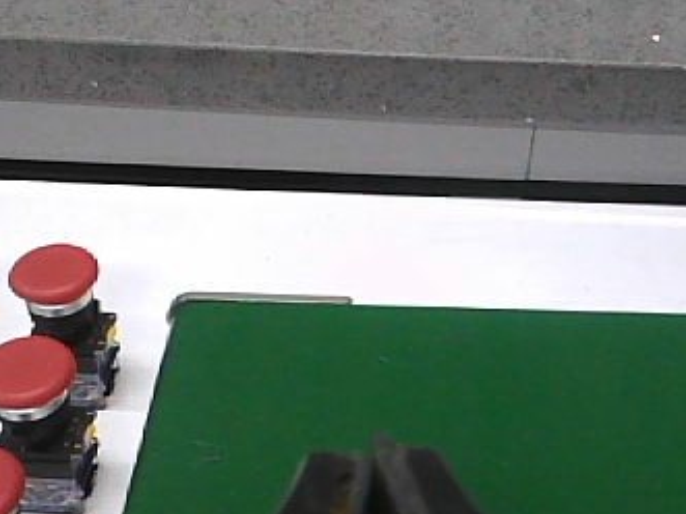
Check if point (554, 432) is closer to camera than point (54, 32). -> yes
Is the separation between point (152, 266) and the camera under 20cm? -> no
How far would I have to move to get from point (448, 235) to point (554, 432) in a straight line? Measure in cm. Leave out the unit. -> 22.6
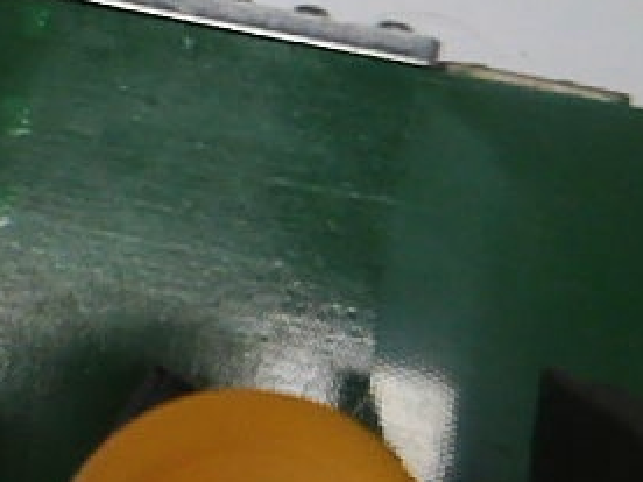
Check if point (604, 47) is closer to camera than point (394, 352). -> no
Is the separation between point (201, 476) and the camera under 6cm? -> no
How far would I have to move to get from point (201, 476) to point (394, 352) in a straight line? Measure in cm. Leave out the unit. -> 7.5
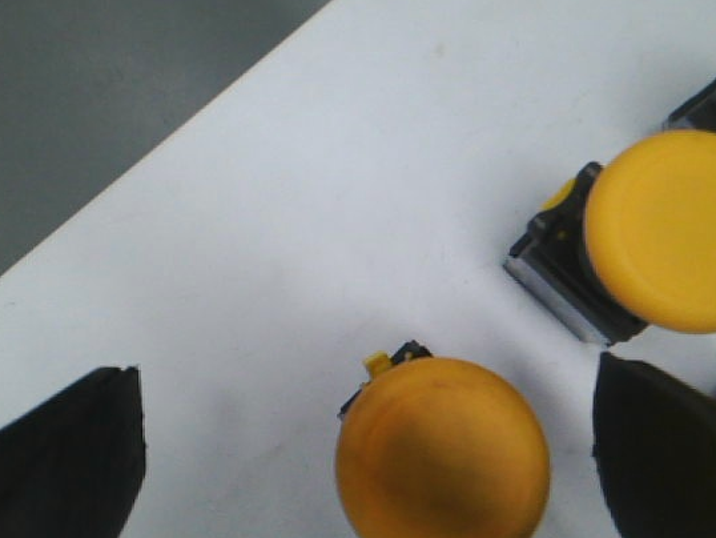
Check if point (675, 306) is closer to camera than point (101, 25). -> yes
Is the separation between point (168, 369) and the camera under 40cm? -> yes
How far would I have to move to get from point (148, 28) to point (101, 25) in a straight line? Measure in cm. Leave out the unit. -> 7.2
